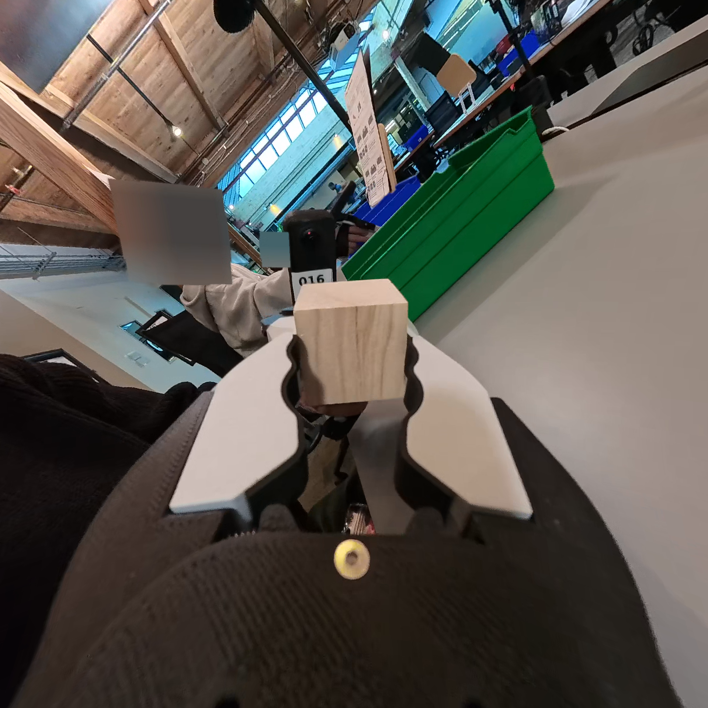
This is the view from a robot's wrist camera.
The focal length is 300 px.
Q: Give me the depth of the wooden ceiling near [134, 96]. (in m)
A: ~3.445 metres
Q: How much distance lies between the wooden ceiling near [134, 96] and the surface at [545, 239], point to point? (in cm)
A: ~505.3 centimetres
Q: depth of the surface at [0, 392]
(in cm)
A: ~25.3 centimetres
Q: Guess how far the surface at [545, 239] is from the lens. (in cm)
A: ~32.8 centimetres
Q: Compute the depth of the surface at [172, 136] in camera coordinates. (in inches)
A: ~175.4 inches
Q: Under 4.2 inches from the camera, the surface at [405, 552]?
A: yep
